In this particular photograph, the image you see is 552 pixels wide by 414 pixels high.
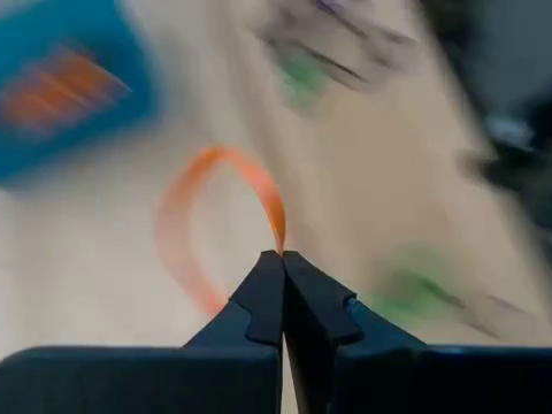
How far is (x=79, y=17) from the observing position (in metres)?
0.322

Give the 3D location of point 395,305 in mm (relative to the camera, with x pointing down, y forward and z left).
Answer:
(75, 291, -90)

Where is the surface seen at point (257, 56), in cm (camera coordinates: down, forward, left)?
(-14.0, 34.9, 1.8)

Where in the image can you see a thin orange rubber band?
(219, 219)

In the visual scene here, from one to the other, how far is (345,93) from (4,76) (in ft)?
1.054

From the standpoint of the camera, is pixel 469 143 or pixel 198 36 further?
pixel 198 36

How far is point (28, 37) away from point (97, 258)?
0.682 ft

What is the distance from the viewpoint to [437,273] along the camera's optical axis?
0.980ft

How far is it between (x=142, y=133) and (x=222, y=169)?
3.24 inches

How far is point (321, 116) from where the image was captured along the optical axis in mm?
333

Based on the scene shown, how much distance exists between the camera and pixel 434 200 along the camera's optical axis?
12.38 inches

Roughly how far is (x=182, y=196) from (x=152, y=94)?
8.5 centimetres

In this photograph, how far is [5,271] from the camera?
0.968 ft

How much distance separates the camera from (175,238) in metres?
0.304

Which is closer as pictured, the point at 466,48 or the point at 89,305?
the point at 89,305

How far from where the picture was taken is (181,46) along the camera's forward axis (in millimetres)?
352

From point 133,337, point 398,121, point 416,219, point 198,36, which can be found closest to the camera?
point 133,337

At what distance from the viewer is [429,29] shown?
1.167 ft
